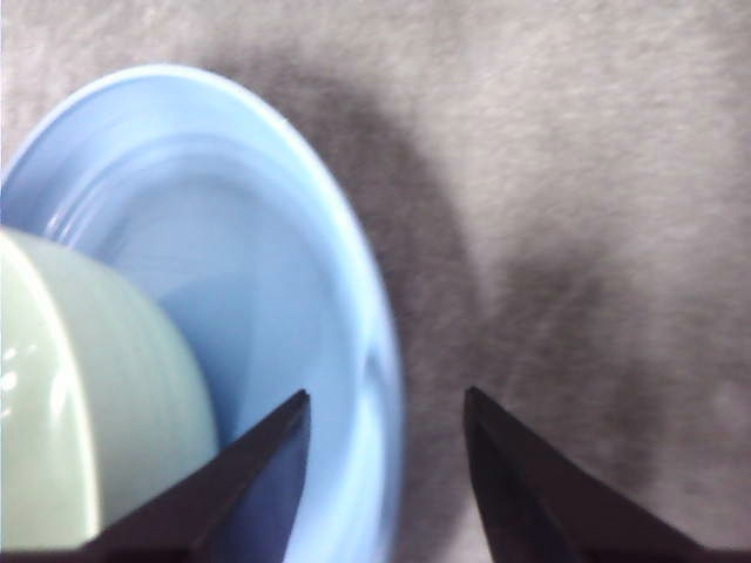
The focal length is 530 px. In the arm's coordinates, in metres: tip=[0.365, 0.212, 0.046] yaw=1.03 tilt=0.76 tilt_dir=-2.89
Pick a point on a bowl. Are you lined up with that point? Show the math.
Bowl: at (108, 419)
Spot straight below the gripper: (390, 406)
Error right in the picture: about -0.034 m
Error up in the picture: about -0.001 m
Picture right, in the arm's axes = (cos(yaw), sin(yaw)) = (cos(1.03), sin(1.03)) = (0.515, 0.857)
Picture up, in the arm's axes = (-sin(yaw), cos(yaw)) = (-0.857, 0.515)
Move = error right * picture right + error up * picture up = -0.034 * (0.515, 0.857) + (-0.001) * (-0.857, 0.515) = (-0.017, -0.030) m
Goal = tip + move = (0.365, 0.212) + (-0.017, -0.030) = (0.348, 0.182) m
Length of the move = sqrt((-0.017)^2 + (-0.030)^2) = 0.034 m
Lined up (within 0.02 m)? 0.034 >= 0.02, so no
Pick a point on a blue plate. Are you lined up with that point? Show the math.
Blue plate: at (162, 173)
Spot straight below the gripper: (390, 406)
Error right in the picture: about -0.093 m
Error up in the picture: about 0.073 m
Picture right, in the arm's axes = (cos(yaw), sin(yaw)) = (cos(1.03), sin(1.03)) = (0.515, 0.857)
Picture up, in the arm's axes = (-sin(yaw), cos(yaw)) = (-0.857, 0.515)
Move = error right * picture right + error up * picture up = -0.093 * (0.515, 0.857) + 0.073 * (-0.857, 0.515) = (-0.110, -0.042) m
Goal = tip + move = (0.365, 0.212) + (-0.110, -0.042) = (0.255, 0.170) m
Length of the move = sqrt((-0.110)^2 + (-0.042)^2) = 0.118 m
Lined up (within 0.02 m)? 0.118 >= 0.02, so no
